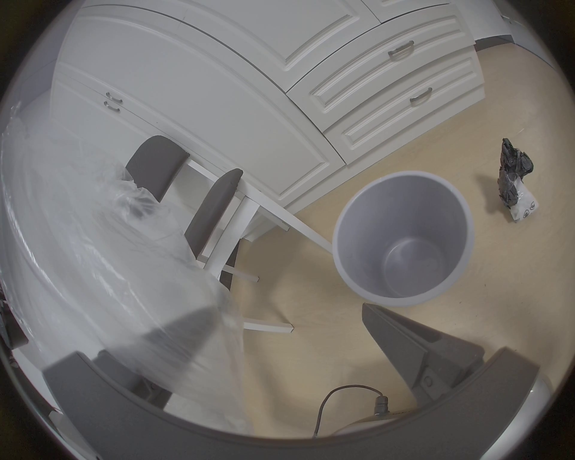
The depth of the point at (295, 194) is 73.6 cm.
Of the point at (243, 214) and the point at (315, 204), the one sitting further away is the point at (315, 204).
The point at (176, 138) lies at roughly 48.1 cm from the camera.
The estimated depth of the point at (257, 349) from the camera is 59.0 cm.
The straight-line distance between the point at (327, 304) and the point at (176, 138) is 84.3 cm.
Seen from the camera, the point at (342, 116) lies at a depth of 43.4 cm.
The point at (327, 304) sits 47.6 cm from the camera.
